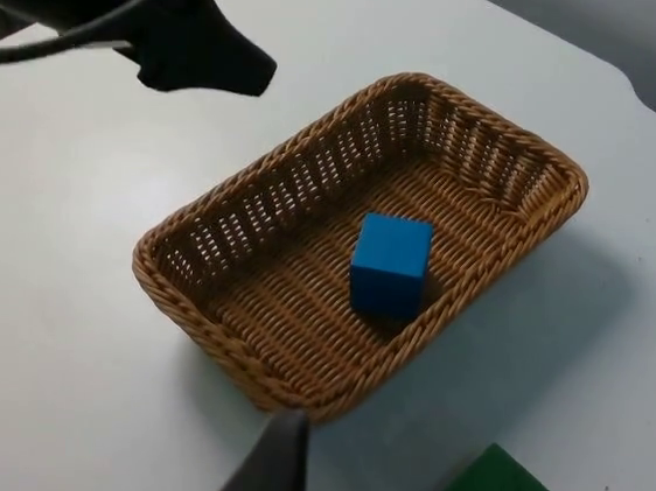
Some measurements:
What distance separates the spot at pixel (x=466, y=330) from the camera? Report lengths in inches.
20.3
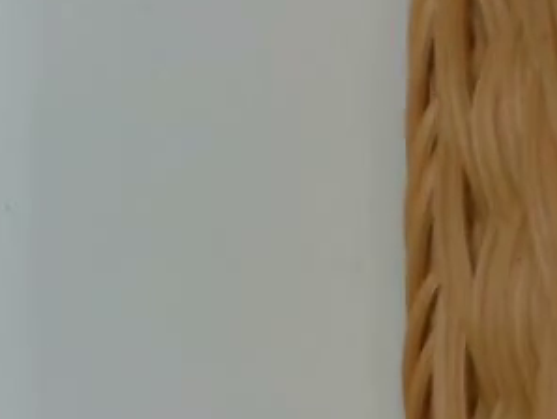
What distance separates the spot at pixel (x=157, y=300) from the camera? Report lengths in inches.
6.6
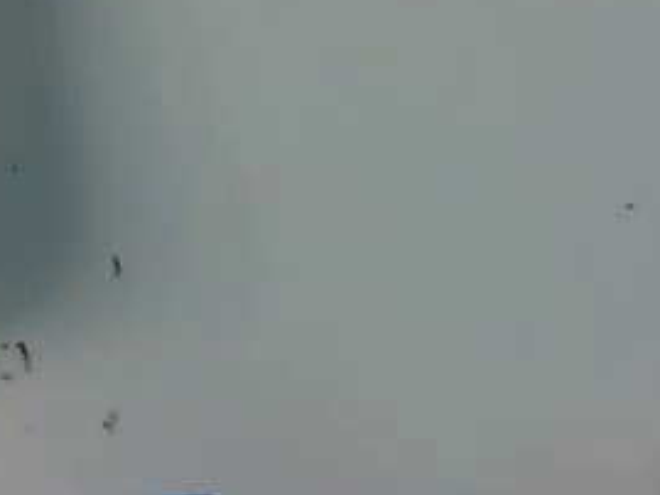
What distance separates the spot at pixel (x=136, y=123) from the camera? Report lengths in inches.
20.1
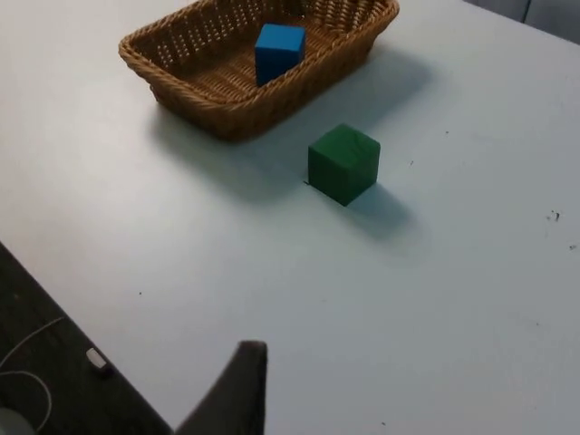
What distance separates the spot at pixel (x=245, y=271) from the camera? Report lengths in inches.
19.1
